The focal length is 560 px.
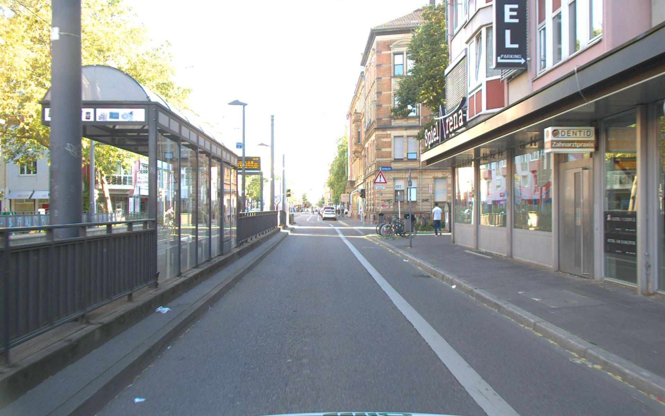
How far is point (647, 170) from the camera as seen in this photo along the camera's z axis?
9115 millimetres

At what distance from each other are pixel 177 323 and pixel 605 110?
8413mm

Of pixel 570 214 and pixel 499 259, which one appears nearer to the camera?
pixel 570 214

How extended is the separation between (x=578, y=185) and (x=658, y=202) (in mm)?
2713

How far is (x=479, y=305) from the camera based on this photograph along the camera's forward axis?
9.42 meters

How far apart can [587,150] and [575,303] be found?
3412 millimetres

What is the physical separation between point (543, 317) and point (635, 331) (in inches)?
49.6

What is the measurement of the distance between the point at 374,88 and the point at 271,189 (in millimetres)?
24031

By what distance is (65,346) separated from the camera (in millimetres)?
4769

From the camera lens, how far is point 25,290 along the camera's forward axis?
4.36 metres

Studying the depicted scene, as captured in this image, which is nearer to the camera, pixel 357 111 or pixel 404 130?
pixel 404 130

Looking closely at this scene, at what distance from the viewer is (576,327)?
7.09m

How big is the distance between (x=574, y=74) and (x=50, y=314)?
8.33 meters

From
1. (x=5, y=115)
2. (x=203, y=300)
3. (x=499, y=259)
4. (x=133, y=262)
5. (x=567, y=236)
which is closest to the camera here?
(x=133, y=262)

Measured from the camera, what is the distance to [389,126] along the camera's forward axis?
51223 millimetres

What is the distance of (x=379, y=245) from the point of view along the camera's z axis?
25.0m

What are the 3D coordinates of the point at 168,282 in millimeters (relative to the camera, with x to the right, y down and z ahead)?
(-2689, 1167, 8851)

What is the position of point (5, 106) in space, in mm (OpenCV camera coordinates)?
(-20896, -5850, 35140)

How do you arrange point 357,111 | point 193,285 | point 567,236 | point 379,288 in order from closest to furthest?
point 193,285, point 379,288, point 567,236, point 357,111

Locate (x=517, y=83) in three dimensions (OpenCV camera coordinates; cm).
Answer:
(485, -312, 1509)

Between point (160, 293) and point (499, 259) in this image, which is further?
point (499, 259)

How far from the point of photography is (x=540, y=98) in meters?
10.7

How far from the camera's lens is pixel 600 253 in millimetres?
10772
